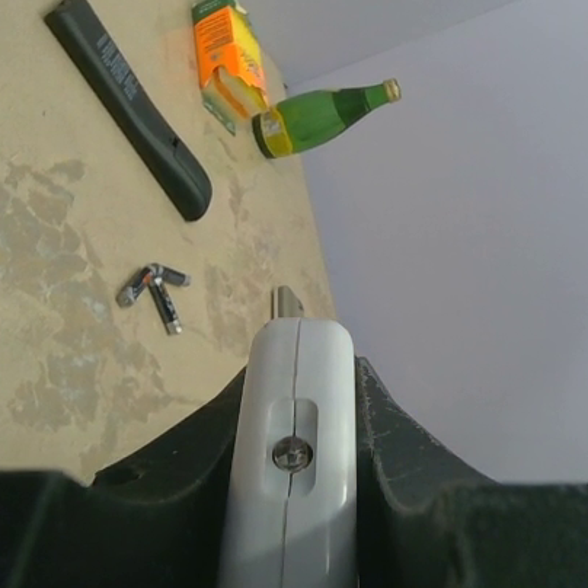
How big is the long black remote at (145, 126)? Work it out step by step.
Real span ≈ 17.8 cm
Edges: (61, 3), (204, 211)
Apparent span = √((204 - 61)² + (211 - 3)²) = 252 px
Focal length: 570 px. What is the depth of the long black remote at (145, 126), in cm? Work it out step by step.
Distance from the camera = focal length × real span / apparent span = 570 × 17.8 / 252 = 40.3 cm
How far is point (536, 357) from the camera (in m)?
0.793
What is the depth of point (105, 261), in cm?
35.9
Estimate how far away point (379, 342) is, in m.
0.860
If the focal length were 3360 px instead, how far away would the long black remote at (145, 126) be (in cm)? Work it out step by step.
Distance from the camera = focal length × real span / apparent span = 3360 × 17.8 / 252 = 237.3 cm
